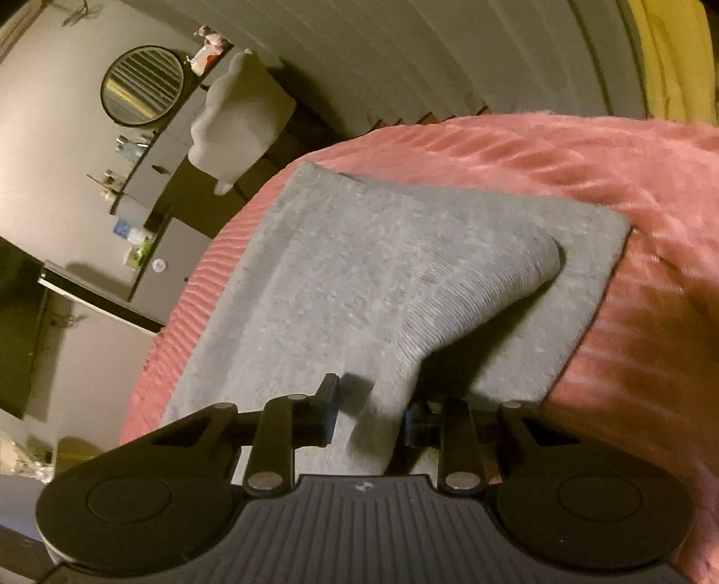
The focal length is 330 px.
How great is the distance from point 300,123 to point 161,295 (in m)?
0.995

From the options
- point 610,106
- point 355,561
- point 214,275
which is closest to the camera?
point 355,561

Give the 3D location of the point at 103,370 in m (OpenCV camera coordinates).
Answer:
(-1.481, 0.359, 1.431)

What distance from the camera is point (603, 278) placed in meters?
0.103

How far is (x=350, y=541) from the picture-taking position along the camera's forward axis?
43mm

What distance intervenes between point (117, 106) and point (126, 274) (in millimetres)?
833

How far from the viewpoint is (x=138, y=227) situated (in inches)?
44.67

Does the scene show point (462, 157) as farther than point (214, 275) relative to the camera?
No

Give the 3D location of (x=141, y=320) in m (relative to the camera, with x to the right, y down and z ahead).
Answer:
(-1.041, 0.065, 1.298)

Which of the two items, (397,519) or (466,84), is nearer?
(397,519)

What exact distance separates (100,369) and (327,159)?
6.165 feet

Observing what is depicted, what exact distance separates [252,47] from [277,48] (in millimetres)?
149

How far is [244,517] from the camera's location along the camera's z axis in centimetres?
4.6

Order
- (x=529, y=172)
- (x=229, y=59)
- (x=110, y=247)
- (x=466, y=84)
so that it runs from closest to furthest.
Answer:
(x=529, y=172)
(x=466, y=84)
(x=229, y=59)
(x=110, y=247)

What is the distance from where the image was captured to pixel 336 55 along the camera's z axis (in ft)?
2.899

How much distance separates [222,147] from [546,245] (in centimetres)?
113.5

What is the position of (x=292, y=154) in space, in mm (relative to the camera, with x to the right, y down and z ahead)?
(-366, -746, 1505)

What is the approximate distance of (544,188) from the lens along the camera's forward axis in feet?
0.463

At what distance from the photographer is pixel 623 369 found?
0.292 ft

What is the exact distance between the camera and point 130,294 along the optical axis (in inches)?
43.73

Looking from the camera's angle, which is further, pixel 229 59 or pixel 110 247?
pixel 110 247

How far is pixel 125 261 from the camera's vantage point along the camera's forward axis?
1.277 metres

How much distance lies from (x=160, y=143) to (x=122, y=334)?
1.061 metres
